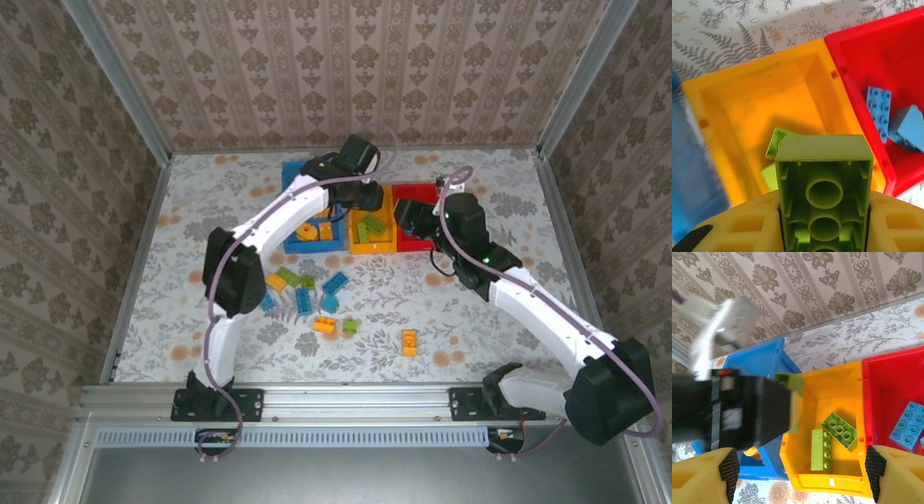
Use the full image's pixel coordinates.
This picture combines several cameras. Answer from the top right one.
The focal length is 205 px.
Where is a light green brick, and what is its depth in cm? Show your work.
Location: (824, 173)
Opposite edges: (779, 192), (870, 192)
Apparent size = 870 - 779 = 91 px
Real size ~ 3.0 cm
Depth = focal length * real size / apparent size = 205 * 3.0 / 91 = 6.8 cm
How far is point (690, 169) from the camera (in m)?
0.154
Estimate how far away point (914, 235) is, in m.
0.057
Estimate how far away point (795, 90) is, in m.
0.243
